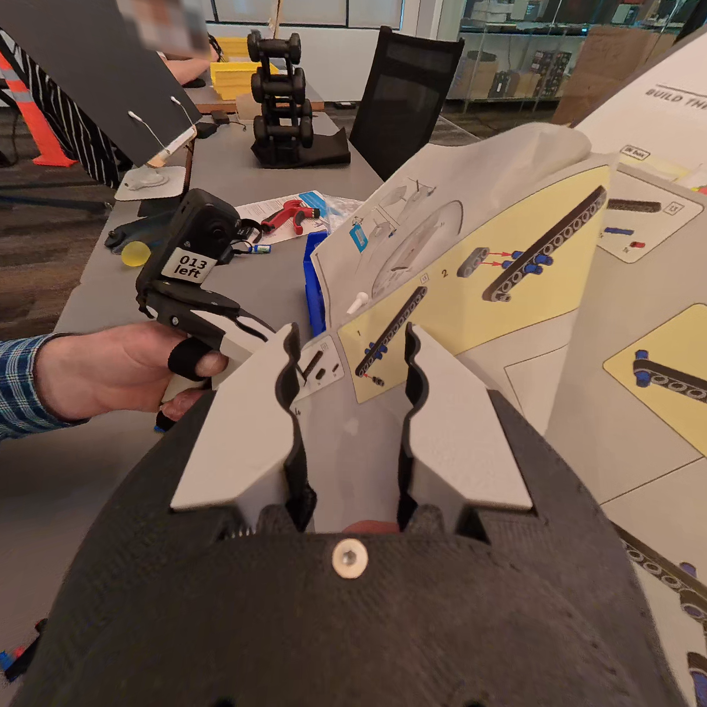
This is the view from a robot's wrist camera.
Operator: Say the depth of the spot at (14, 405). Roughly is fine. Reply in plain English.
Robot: Roughly 9 inches from the viewpoint.
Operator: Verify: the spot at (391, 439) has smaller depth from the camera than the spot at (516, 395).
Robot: no
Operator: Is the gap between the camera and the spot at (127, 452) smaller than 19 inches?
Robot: yes
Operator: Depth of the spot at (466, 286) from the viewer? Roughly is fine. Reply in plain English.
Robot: Estimated at 6 inches.
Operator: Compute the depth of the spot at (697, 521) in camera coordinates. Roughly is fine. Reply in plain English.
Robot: 4 inches or so.
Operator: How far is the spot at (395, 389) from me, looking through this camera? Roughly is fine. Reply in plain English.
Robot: Approximately 6 inches.
